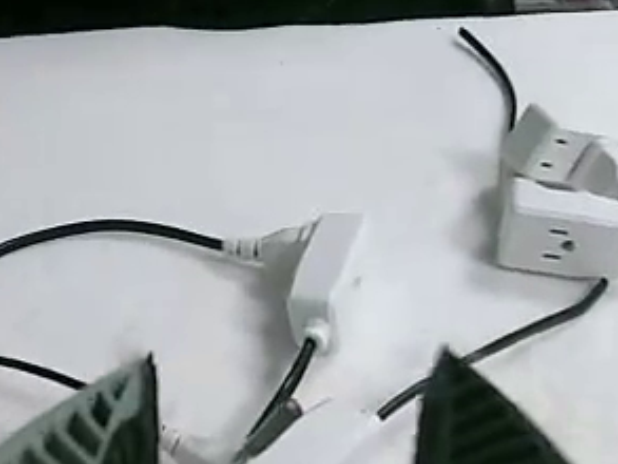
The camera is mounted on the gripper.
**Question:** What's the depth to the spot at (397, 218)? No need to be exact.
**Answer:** Seen from the camera, the spot at (397, 218) lies at a depth of 363 mm.

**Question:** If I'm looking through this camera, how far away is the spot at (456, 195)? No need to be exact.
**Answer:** The depth of the spot at (456, 195) is 375 mm.

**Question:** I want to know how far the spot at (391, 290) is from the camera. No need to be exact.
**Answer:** Looking through the camera, the spot at (391, 290) is about 339 mm away.

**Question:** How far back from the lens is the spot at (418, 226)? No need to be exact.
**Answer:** Looking through the camera, the spot at (418, 226) is about 361 mm away.

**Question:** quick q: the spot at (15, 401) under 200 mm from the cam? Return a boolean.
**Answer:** false

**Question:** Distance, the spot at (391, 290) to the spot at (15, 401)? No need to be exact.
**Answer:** The distance from the spot at (391, 290) to the spot at (15, 401) is 132 mm.

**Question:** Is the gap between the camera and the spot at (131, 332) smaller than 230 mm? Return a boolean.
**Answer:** false

